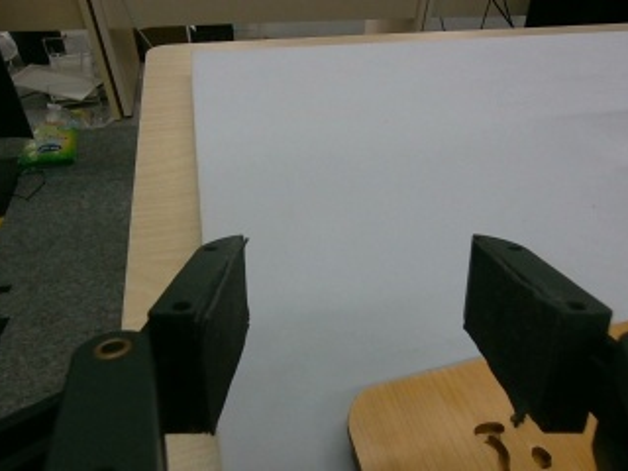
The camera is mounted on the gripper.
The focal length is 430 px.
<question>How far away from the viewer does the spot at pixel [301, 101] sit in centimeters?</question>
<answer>Roughly 33.0 cm.</answer>
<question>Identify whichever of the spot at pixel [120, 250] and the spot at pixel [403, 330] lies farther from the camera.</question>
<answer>The spot at pixel [120, 250] is the farther one.</answer>
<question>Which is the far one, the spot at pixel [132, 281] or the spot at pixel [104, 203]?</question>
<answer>It would be the spot at pixel [104, 203].</answer>
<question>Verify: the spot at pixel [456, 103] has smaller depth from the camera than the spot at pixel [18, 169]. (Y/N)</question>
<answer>Y.</answer>
